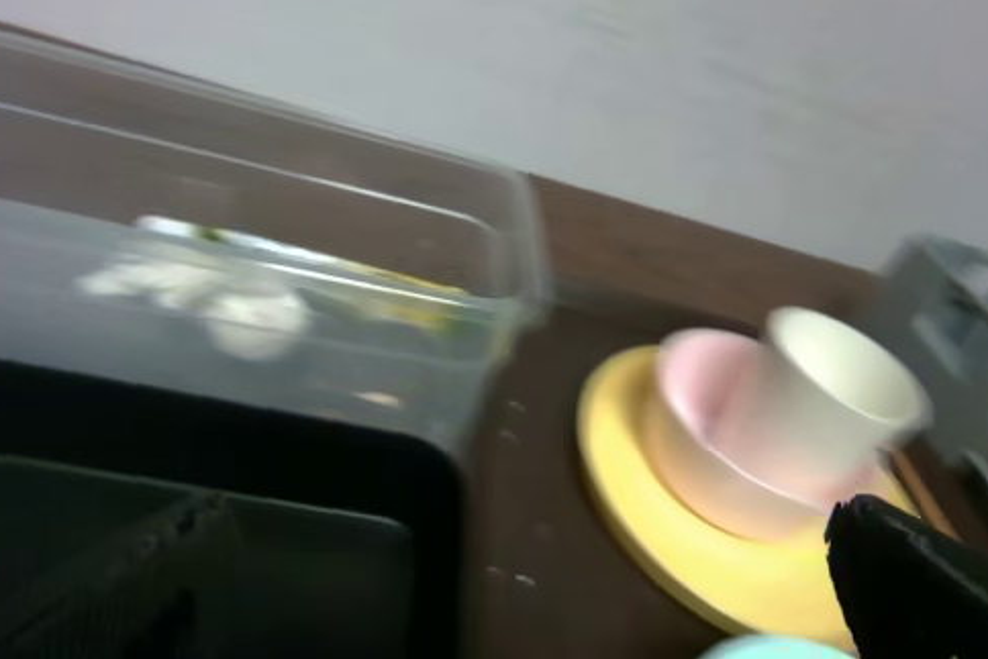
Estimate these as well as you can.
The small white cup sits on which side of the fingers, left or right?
Right, no doubt.
